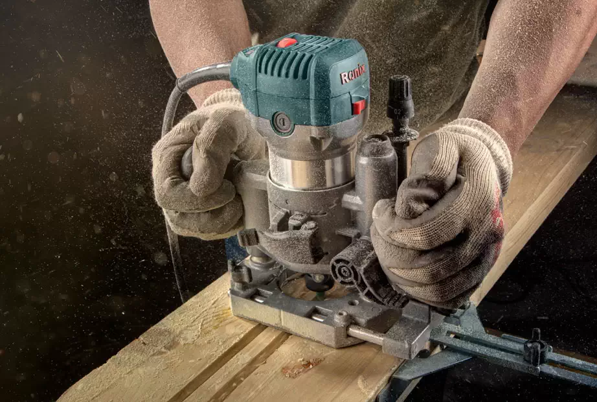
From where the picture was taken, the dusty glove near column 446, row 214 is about 66.9cm away.
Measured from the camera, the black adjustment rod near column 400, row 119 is 71.9cm away.
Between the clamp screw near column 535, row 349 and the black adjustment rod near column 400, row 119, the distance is 21.2cm.
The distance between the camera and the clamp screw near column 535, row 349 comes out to 73.6cm.
